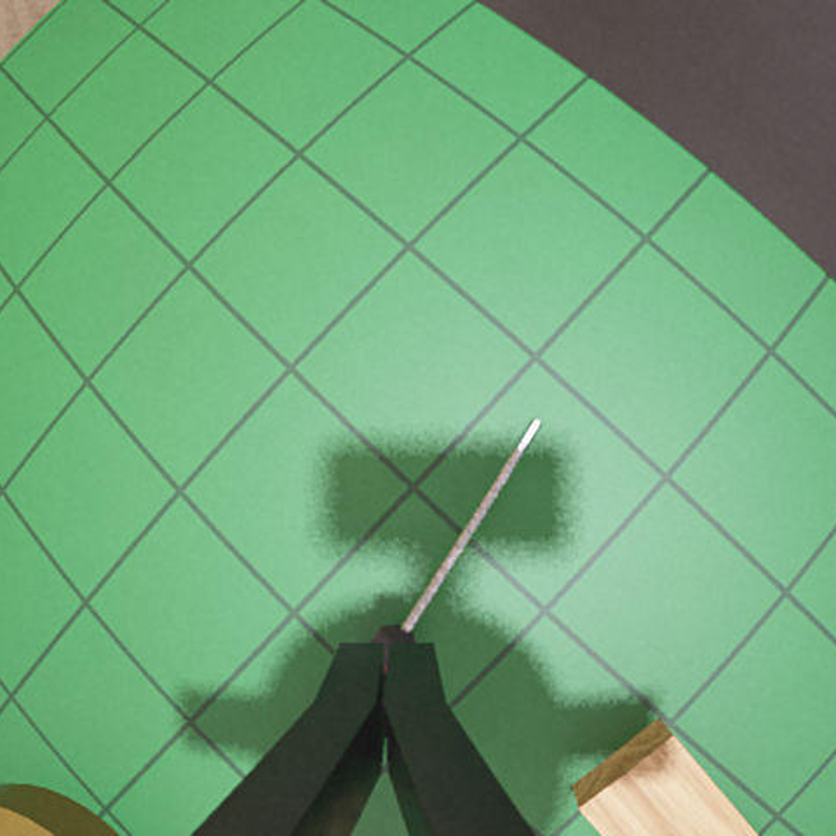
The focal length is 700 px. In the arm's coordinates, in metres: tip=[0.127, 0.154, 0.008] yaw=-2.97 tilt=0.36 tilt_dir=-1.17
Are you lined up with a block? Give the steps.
Block: pixel (655, 793)
Spot straight below the gripper: (428, 619)
Error right in the picture ≈ 0.063 m
Error up in the picture ≈ -0.048 m
Picture right, in the arm's axes = (cos(yaw), sin(yaw)) = (cos(-2.97), sin(-2.97)) = (-0.985, -0.171)
Picture up, in the arm's axes = (-sin(yaw), cos(yaw)) = (0.171, -0.985)
Move = error right × picture right + error up × picture up = 0.063 × (-0.985, -0.171) + (-0.048) × (0.171, -0.985) = (-0.070, 0.037) m
New position = tip + move = (0.127, 0.154) + (-0.070, 0.037) = (0.057, 0.191) m
Length of the move = √((-0.070)² + 0.037²) = 0.079 m
Lined up (within 0.02 m)? 0.079 ≥ 0.02, so no
